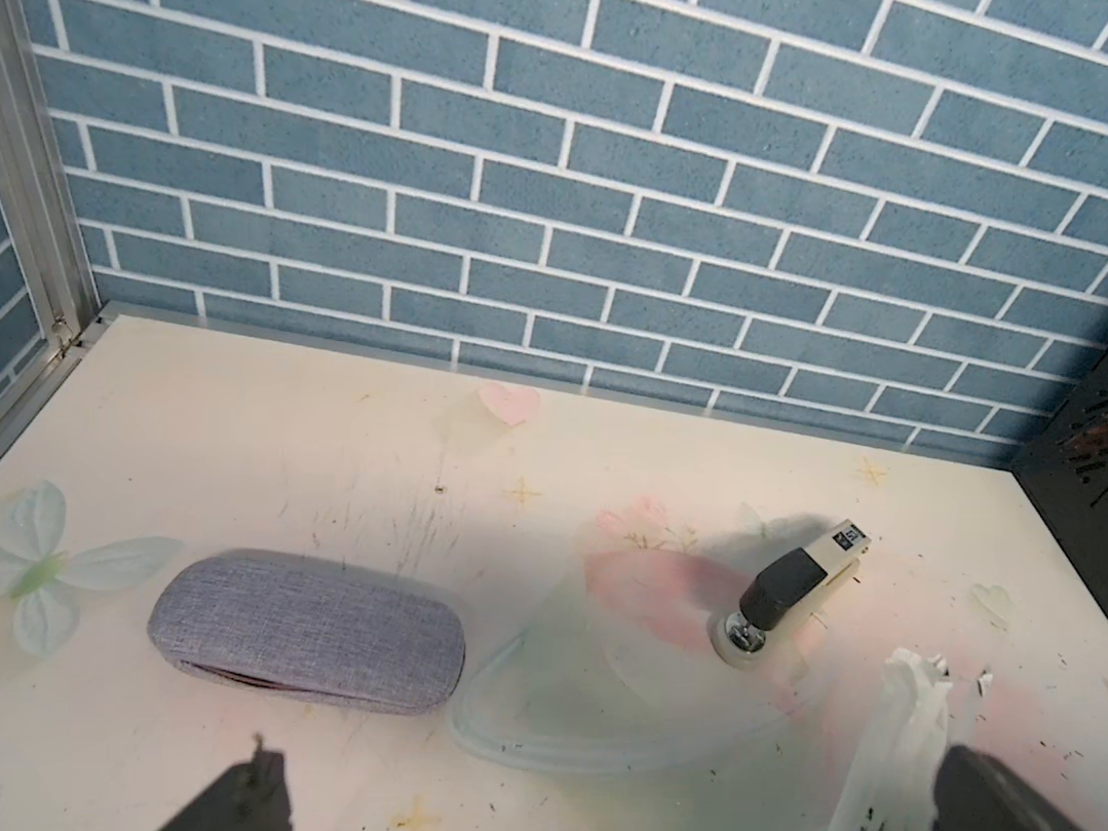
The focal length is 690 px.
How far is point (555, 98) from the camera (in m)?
0.48
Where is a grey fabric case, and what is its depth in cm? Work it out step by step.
Pixel: (292, 626)
Opposite edges: (160, 596), (462, 663)
Size in the image = √((462 - 160)² + (663 - 596)²) = 309 px
Real size ≈ 16.0 cm
Depth = focal length × real size / size in the image = 690 × 16.0 / 309 = 35.7 cm
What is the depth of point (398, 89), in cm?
48.1
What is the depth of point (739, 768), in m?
0.40
